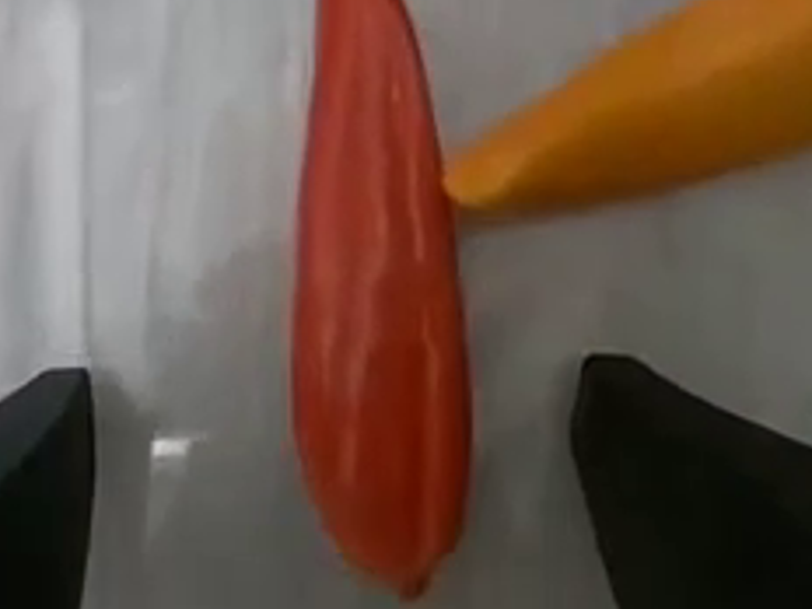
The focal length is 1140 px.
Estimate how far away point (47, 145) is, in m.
0.111
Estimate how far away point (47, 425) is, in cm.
9.2
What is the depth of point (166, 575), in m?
0.105
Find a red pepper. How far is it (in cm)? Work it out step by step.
Pixel: (383, 376)
Opposite edges: (298, 280), (455, 268)
Span in the image = √((455 - 298)² + (280 - 268)²) = 157 px
Real span ≈ 1.3 cm
Depth = focal length · real span / span in the image = 1140 · 1.3 / 157 = 9.4 cm
